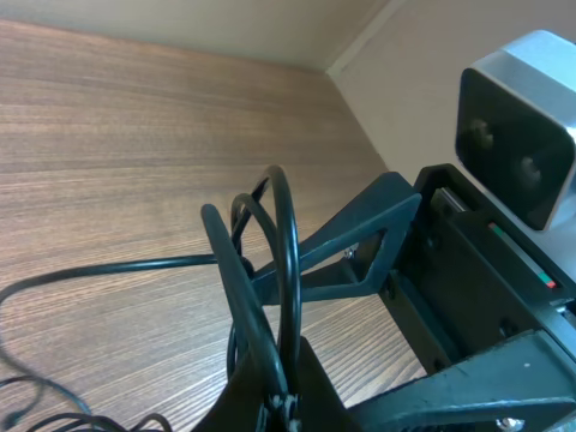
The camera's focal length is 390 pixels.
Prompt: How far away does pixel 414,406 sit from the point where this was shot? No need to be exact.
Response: about 11 cm

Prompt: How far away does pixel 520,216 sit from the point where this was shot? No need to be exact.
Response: about 12 cm

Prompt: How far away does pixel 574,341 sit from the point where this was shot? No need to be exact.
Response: about 11 cm

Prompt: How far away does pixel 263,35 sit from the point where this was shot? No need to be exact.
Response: about 75 cm

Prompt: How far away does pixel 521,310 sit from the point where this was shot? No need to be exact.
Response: about 12 cm

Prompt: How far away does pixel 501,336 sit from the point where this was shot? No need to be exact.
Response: about 13 cm

